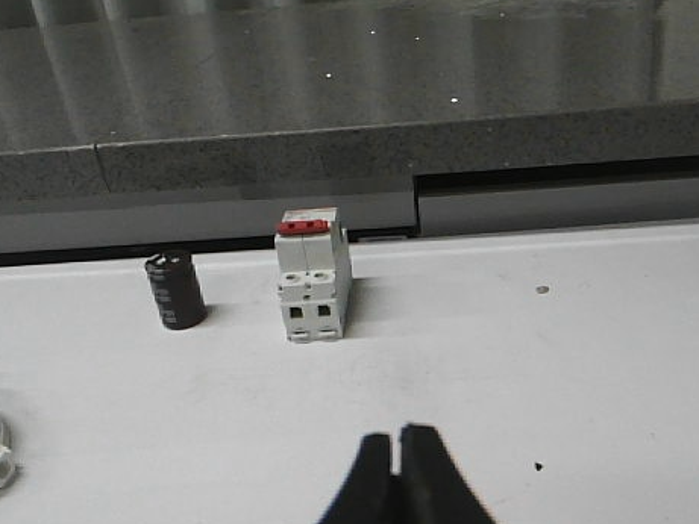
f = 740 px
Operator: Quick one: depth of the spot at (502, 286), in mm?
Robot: Roughly 502 millimeters.
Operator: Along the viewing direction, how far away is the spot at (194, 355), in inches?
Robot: Roughly 18.8 inches.
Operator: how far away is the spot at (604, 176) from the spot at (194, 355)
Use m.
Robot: Roughly 0.323 meters.
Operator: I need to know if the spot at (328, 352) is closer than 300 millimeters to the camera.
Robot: No.
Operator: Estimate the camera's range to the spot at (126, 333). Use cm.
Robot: Roughly 51.3 centimeters.
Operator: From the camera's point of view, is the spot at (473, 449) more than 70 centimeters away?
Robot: No.
